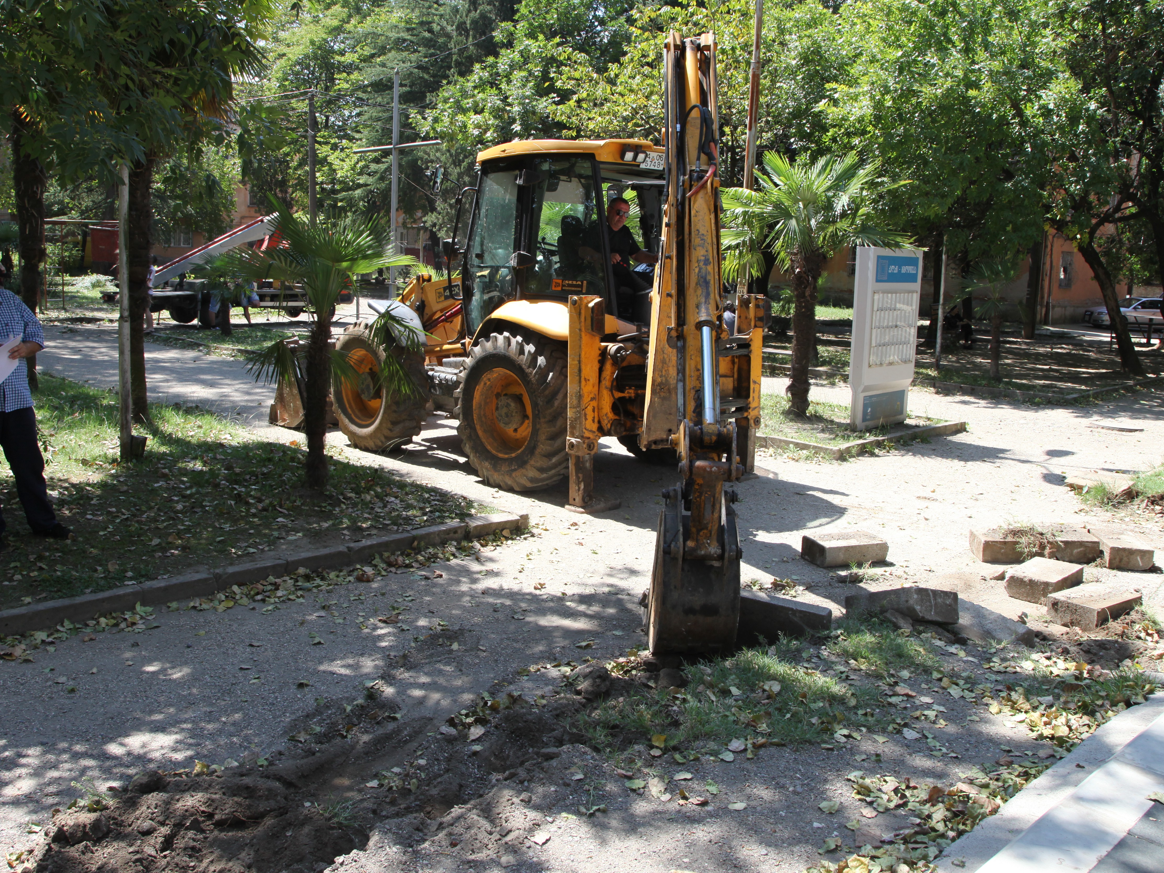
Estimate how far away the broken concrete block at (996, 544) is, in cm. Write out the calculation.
Endpoints: (971, 551), (1021, 551)
Physical span ≈ 37.9 cm
Apparent span = 1021 - 971 = 50 px
Focal length ≈ 950 px
Depth = focal length · physical span / apparent span = 950 · 37.9 / 50 = 720.1 cm
